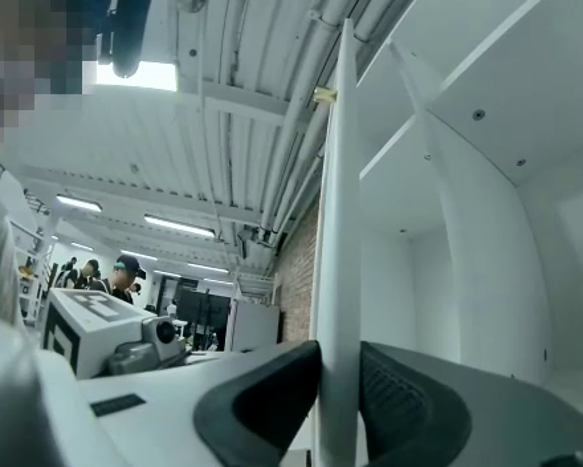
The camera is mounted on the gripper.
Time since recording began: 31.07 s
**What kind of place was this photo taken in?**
An indoor workshop or lab

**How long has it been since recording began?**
31.07 s

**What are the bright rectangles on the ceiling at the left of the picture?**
Ceiling lights

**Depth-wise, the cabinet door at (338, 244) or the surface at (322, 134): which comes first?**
the cabinet door at (338, 244)

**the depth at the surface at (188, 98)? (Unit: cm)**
132.8 centimetres

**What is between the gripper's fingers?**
The edge of a white panel

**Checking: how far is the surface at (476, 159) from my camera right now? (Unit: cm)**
16.9 centimetres

